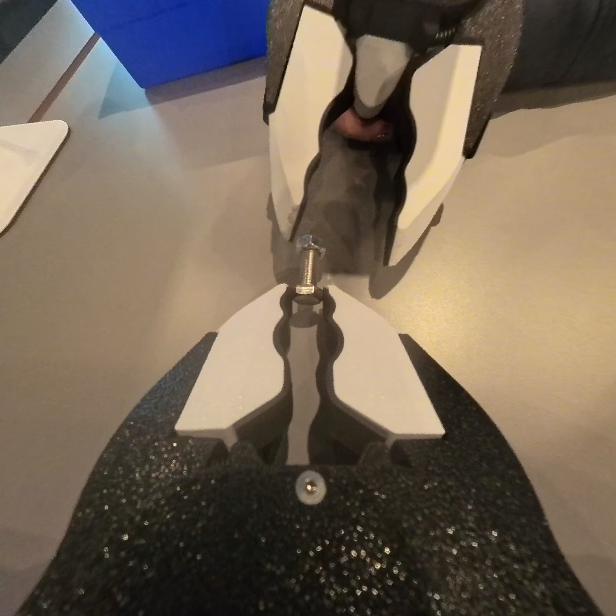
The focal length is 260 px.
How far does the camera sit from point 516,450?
4.58 inches

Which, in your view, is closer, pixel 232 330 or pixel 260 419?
pixel 260 419

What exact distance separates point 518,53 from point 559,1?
0.078ft

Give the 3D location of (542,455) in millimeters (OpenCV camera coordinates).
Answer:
(103, 65, 114)

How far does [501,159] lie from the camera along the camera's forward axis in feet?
0.572

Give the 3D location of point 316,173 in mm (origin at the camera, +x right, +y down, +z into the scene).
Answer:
(7, -104, 200)

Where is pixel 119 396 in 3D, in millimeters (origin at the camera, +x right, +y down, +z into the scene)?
(-117, 55, 161)

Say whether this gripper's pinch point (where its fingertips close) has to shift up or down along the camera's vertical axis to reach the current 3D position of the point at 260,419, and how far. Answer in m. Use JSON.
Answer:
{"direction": "down", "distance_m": 0.038}

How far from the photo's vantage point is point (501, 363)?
0.427 feet

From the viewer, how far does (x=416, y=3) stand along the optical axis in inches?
4.04

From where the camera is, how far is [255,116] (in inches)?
9.45

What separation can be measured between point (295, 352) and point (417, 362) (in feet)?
0.265

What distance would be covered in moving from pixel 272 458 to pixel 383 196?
178 millimetres

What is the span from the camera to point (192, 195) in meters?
0.215

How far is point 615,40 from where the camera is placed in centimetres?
15.9

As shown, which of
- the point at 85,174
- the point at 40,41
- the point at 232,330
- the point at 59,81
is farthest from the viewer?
the point at 40,41

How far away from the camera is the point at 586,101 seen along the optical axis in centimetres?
17.9

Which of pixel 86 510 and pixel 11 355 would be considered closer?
pixel 86 510

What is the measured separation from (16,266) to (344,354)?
0.299 metres

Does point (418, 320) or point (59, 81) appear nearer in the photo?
point (418, 320)

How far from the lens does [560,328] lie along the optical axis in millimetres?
131

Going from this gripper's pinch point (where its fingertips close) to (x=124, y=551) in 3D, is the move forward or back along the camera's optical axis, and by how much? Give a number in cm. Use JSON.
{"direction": "back", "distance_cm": 10.2}

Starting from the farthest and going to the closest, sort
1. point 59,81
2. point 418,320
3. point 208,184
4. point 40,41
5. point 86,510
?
point 40,41 > point 59,81 > point 208,184 > point 418,320 > point 86,510

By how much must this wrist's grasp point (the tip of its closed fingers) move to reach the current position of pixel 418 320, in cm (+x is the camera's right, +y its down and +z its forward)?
(6.2, 1.6, 0.2)

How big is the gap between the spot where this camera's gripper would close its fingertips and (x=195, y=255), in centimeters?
10.1

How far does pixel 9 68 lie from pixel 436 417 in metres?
0.695

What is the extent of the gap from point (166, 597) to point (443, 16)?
0.193m
